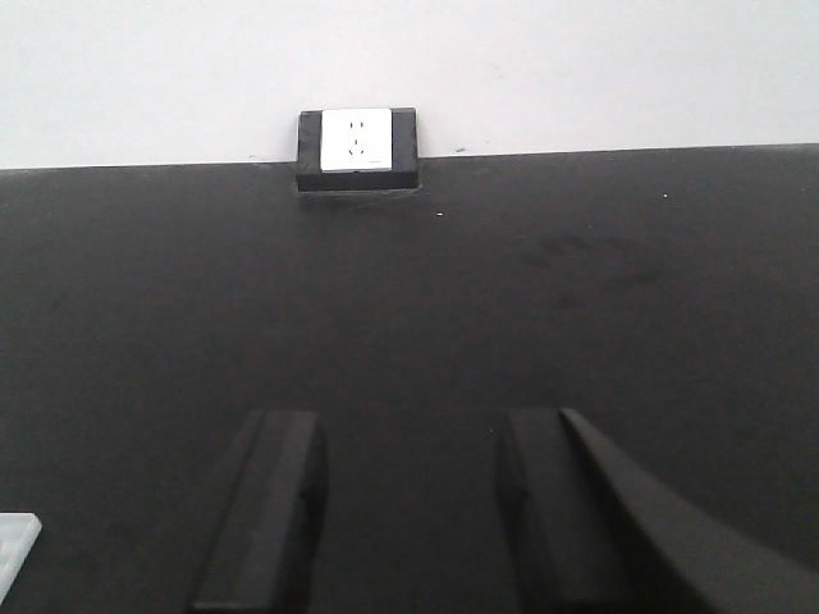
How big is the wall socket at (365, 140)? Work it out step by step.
Physical size ~ 8.5 cm
Edge pixels: (321, 140), (392, 140)
Apparent size = 392 - 321 = 71 px
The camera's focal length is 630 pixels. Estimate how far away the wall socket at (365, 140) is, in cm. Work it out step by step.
Distance = focal length * physical size / apparent size = 630 * 8.5 / 71 = 75.4 cm
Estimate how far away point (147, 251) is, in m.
0.664
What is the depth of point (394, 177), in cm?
74.7
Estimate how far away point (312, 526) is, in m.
0.104
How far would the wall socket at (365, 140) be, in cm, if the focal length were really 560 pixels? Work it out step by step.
Distance = focal length * physical size / apparent size = 560 * 8.5 / 71 = 67.0 cm
